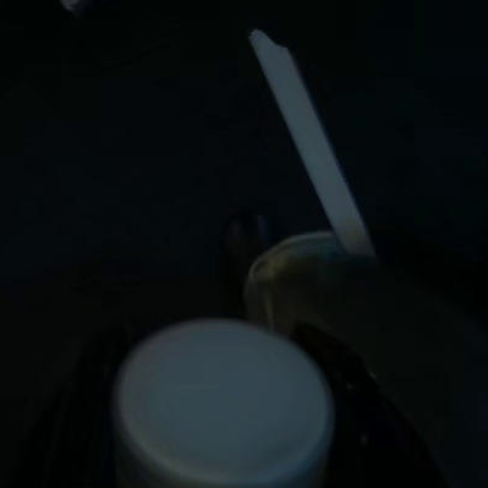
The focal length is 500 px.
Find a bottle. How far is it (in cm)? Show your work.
Position in the image: (224, 412)
Opposite edges: (115, 453), (325, 453)
Apparent size = 325 - 115 = 210 px
Physical size ≈ 3.0 cm
Depth = focal length × physical size / apparent size = 500 × 3.0 / 210 = 7.1 cm
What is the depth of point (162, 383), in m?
0.078
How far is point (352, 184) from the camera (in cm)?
59.9
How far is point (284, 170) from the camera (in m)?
0.605
